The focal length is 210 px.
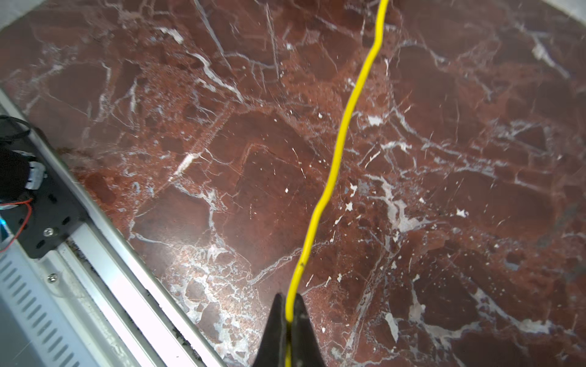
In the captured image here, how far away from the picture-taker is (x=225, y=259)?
0.824 ft

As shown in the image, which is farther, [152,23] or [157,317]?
[152,23]

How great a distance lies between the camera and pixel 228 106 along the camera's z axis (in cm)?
30.2

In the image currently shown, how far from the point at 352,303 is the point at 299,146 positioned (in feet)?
0.64

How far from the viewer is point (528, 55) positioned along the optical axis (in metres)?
0.32

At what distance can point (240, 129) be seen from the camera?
293 mm

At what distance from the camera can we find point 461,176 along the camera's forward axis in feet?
0.90

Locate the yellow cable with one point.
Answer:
[340, 136]

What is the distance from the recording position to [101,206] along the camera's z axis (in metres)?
0.27

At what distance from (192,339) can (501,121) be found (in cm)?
48.5

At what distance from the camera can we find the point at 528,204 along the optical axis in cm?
26.7

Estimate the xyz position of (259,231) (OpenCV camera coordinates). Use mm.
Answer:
(-32, 55, 259)

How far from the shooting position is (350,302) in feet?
0.79

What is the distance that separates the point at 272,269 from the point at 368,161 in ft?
0.60

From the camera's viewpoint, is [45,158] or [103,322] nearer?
[103,322]

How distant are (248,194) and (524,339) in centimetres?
35.2

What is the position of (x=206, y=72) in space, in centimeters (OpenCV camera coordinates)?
(-12.0, -16.1, 31.6)

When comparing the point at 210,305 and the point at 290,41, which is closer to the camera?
the point at 210,305
